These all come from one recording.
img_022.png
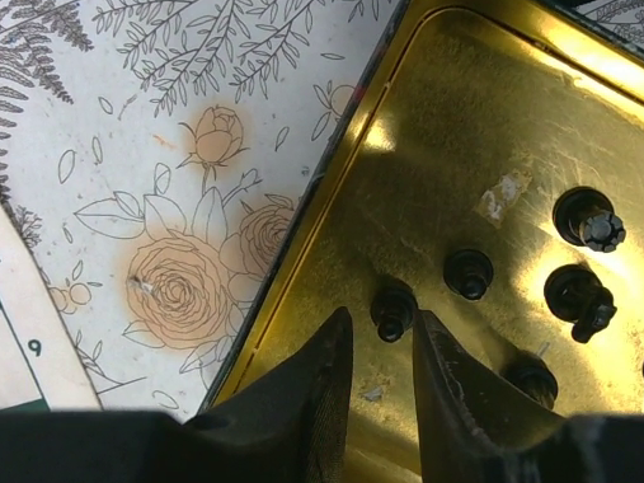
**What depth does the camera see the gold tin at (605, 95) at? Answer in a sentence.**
It's about 154 millimetres away.

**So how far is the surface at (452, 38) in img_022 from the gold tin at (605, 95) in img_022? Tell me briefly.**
approx 48 millimetres

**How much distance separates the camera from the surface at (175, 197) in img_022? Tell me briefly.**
195 millimetres.

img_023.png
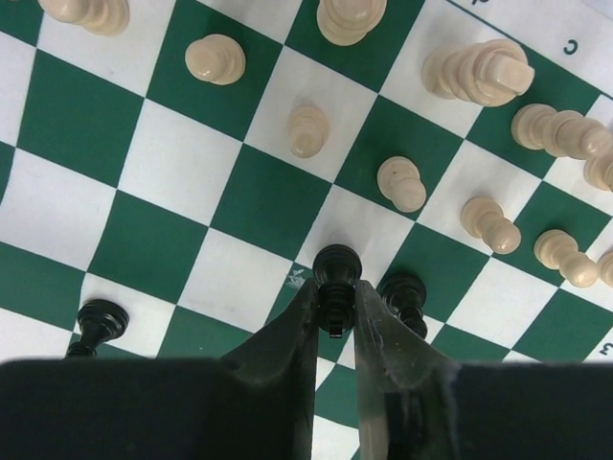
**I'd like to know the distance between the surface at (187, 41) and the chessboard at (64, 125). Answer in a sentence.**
It comes to 55 millimetres.

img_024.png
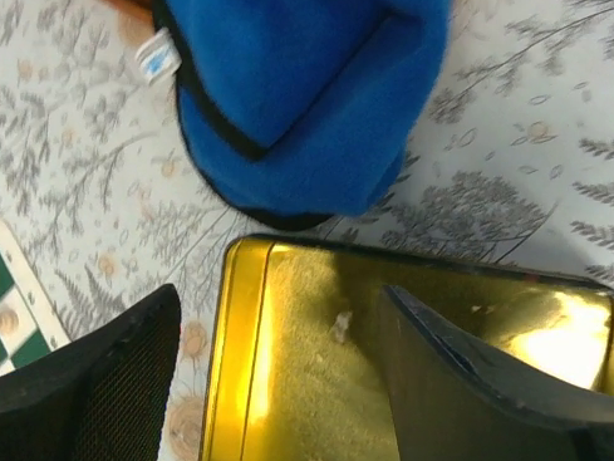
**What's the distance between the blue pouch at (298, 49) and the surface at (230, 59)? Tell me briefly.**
26 millimetres

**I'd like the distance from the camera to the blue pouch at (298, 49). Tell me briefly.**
208 millimetres.

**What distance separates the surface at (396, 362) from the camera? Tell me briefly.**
Roughly 127 millimetres from the viewpoint.

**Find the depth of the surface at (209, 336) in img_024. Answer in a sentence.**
The depth is 321 millimetres.

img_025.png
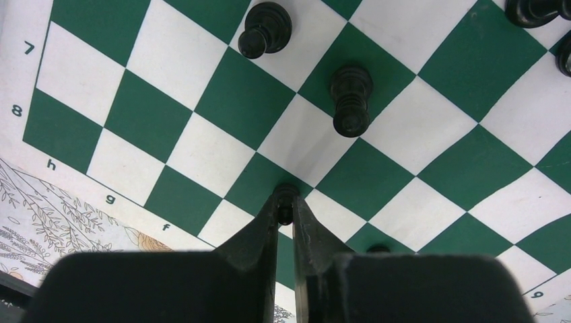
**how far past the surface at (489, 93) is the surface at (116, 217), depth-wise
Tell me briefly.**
57 millimetres.

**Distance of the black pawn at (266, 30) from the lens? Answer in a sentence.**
It's about 105 millimetres away.

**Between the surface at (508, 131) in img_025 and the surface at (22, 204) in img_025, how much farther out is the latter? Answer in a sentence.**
I'd say 55 millimetres.

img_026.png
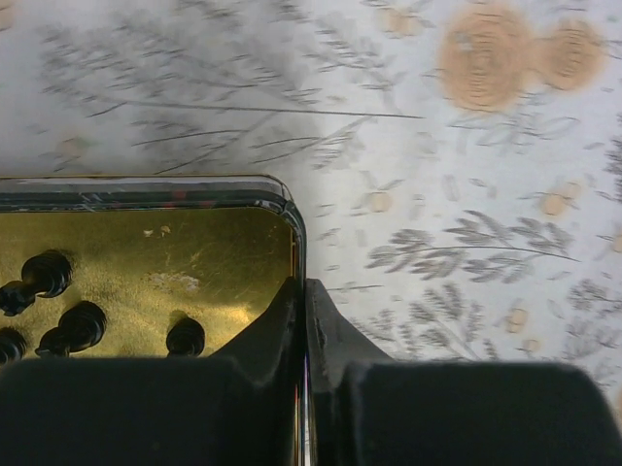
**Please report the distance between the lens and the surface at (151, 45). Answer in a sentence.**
Its depth is about 164 millimetres.

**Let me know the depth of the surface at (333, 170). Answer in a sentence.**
The depth is 186 millimetres.

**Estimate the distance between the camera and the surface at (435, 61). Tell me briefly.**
Around 183 millimetres.

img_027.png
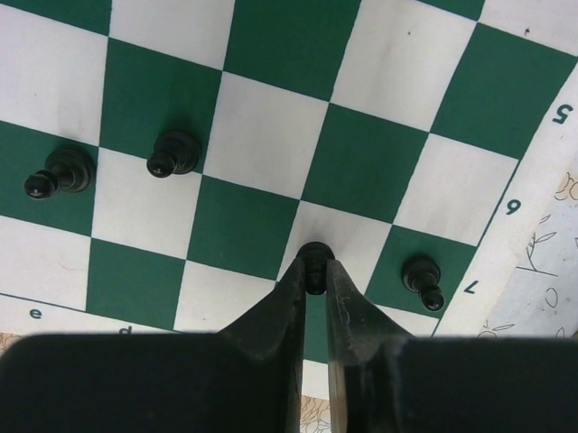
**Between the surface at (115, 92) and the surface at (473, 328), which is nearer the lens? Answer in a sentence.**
That's the surface at (115, 92).

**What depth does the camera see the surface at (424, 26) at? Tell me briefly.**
About 123 millimetres from the camera.

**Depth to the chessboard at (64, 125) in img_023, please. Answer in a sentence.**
The depth is 156 millimetres.

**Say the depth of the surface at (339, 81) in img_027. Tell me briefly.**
131 millimetres, roughly.

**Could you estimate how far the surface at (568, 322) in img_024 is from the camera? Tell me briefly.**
247 millimetres or so.

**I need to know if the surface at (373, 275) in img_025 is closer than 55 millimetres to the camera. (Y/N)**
Y

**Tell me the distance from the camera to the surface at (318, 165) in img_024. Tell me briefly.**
Somewhere near 210 millimetres.

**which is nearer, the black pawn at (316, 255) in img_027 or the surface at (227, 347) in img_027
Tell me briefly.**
The surface at (227, 347) in img_027, it seems.

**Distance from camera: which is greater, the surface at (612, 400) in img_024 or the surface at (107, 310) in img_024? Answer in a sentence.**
The surface at (107, 310) in img_024, it's more distant.

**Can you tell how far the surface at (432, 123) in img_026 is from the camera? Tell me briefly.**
189 millimetres or so.

